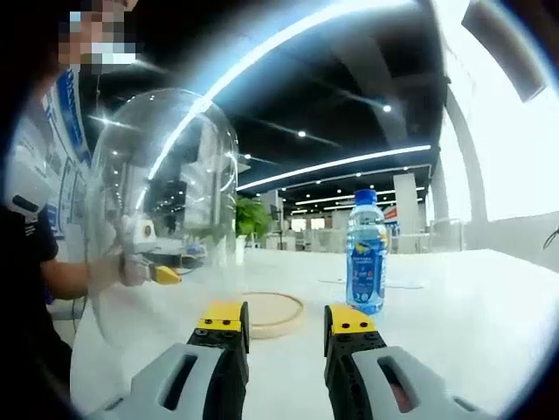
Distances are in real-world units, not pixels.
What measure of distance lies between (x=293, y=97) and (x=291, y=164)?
1.94 metres

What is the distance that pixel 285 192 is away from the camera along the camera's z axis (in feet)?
17.17

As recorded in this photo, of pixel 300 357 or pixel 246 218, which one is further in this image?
pixel 246 218

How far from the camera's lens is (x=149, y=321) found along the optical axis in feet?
0.62

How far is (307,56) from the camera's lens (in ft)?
5.22

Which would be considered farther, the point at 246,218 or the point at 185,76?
the point at 185,76

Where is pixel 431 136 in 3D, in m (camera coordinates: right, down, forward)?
(2.954, -1.555, 2.598)

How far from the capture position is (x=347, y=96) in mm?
2199

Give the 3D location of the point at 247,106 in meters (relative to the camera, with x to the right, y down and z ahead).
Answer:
(-0.588, -1.668, 2.467)

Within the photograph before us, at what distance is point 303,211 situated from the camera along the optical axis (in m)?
5.09

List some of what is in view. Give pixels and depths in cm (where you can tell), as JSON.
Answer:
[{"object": "bottle", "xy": [365, 258], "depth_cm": 26.1}, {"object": "cover", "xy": [162, 201]}, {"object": "potted plant", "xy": [251, 219], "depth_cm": 73.8}]

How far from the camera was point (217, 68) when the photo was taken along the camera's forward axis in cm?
166.0

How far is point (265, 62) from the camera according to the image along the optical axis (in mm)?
1686

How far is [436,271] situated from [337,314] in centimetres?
56.0

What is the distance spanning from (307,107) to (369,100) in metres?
0.98

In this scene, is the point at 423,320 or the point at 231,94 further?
the point at 231,94

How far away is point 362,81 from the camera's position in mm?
1874

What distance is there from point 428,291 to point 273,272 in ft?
1.64
